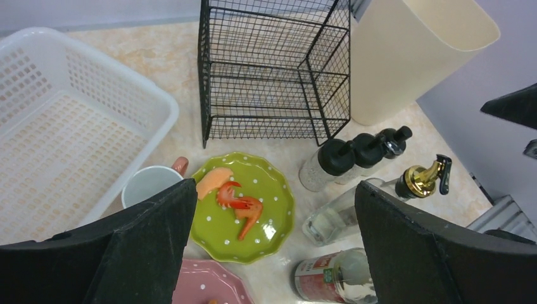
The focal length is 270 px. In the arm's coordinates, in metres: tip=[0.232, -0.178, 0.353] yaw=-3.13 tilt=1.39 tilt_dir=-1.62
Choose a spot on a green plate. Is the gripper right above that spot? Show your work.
Green plate: at (215, 230)
Going straight down, the gripper lands at: (213, 264)
Gap right in the picture ≈ 0.000 m
Gap up in the picture ≈ 0.053 m
Picture right, in the arm's axes = (cos(yaw), sin(yaw)) = (cos(-3.13), sin(-3.13)) = (-1.000, -0.012)
Picture up, in the arm's axes = (-sin(yaw), cos(yaw)) = (0.012, -1.000)
Move = gap right × picture right + gap up × picture up = 0.000 × (-1.000, -0.012) + 0.053 × (0.012, -1.000) = (0.001, -0.053) m
Target = tip + move = (0.232, -0.178) + (0.001, -0.053) = (0.233, -0.231) m
Distance to move = √(0.001² + (-0.053)²) = 0.053 m
Lined up (within 0.02 m)? 0.053 ≥ 0.02, so no
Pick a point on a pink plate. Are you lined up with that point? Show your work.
Pink plate: at (208, 283)
Going straight down, the gripper lands at: (213, 264)
Gap right in the picture ≈ -0.004 m
Gap up in the picture ≈ -0.026 m
Picture right, in the arm's axes = (cos(yaw), sin(yaw)) = (cos(-3.13), sin(-3.13)) = (-1.000, -0.012)
Picture up, in the arm's axes = (-sin(yaw), cos(yaw)) = (0.012, -1.000)
Move = gap right × picture right + gap up × picture up = -0.004 × (-1.000, -0.012) + (-0.026) × (0.012, -1.000) = (0.004, 0.026) m
Target = tip + move = (0.232, -0.178) + (0.004, 0.026) = (0.236, -0.152) m
Distance to move = √(0.004² + 0.026²) = 0.026 m
Lined up (within 0.02 m)? 0.026 ≥ 0.02, so no
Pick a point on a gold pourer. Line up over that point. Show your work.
Gold pourer: at (420, 177)
Going straight down, the gripper lands at: (213, 264)
Gap right in the picture ≈ 0.187 m
Gap up in the picture ≈ 0.064 m
Picture right, in the arm's axes = (cos(yaw), sin(yaw)) = (cos(-3.13), sin(-3.13)) = (-1.000, -0.012)
Picture up, in the arm's axes = (-sin(yaw), cos(yaw)) = (0.012, -1.000)
Move = gap right × picture right + gap up × picture up = 0.187 × (-1.000, -0.012) + 0.064 × (0.012, -1.000) = (-0.186, -0.066) m
Target = tip + move = (0.232, -0.178) + (-0.186, -0.066) = (0.046, -0.244) m
Distance to move = √((-0.186)² + (-0.066)²) = 0.197 m
Lined up already (within 0.02 m)? 0.197 ≥ 0.02, so no
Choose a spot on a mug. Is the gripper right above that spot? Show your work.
Mug: at (155, 177)
Going straight down, the gripper lands at: (213, 264)
Gap right in the picture ≈ -0.099 m
Gap up in the picture ≈ 0.104 m
Picture right, in the arm's axes = (cos(yaw), sin(yaw)) = (cos(-3.13), sin(-3.13)) = (-1.000, -0.012)
Picture up, in the arm's axes = (-sin(yaw), cos(yaw)) = (0.012, -1.000)
Move = gap right × picture right + gap up × picture up = -0.099 × (-1.000, -0.012) + 0.104 × (0.012, -1.000) = (0.100, -0.103) m
Target = tip + move = (0.232, -0.178) + (0.100, -0.103) = (0.332, -0.281) m
Distance to move = √(0.100² + (-0.103)²) = 0.144 m
Lined up (within 0.02 m)? 0.144 ≥ 0.02, so no
